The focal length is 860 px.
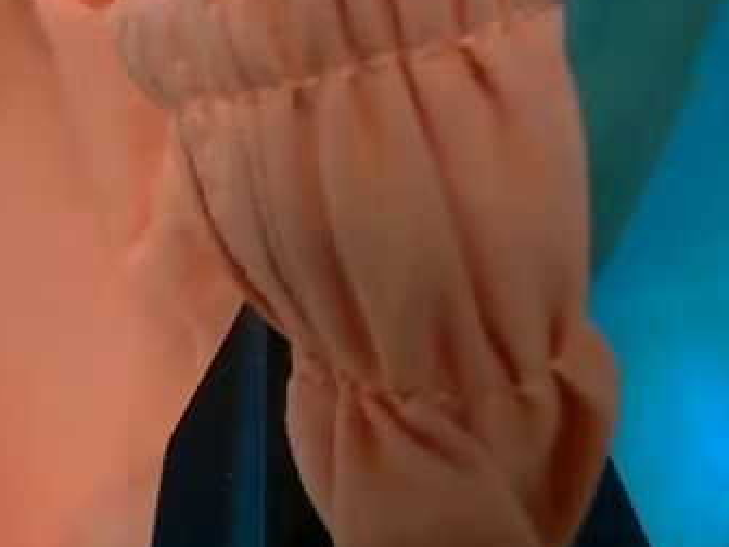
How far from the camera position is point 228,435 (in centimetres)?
6.6

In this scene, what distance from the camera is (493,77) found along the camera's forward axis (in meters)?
0.058

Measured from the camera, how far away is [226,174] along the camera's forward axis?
62 mm

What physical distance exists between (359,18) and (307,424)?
29 mm

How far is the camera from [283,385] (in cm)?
6.8

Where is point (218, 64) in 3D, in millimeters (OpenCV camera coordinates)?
(-10, -15, 59)

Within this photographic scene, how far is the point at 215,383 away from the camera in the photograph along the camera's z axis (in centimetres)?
7.1

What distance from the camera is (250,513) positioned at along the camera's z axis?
0.062 m

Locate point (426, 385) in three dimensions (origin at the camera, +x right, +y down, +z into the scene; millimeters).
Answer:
(4, 8, 62)

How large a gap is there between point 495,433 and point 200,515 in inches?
0.86

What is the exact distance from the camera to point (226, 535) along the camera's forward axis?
6.2cm

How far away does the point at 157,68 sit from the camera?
0.061 m

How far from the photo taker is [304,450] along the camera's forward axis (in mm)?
64

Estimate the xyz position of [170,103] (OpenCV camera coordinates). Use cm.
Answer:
(-1.5, -1.3, 6.3)
